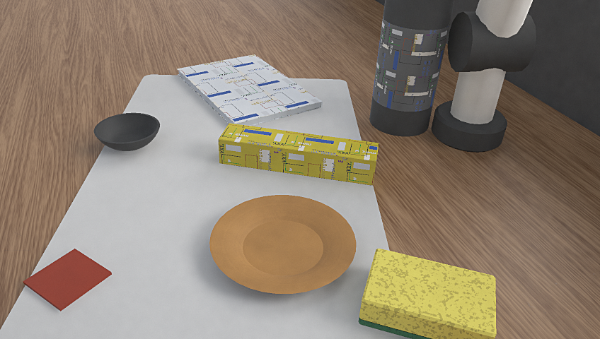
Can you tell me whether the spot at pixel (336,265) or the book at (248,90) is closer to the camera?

The spot at pixel (336,265).

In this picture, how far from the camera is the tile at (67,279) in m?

0.463 metres.

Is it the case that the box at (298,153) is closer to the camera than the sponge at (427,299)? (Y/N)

N.

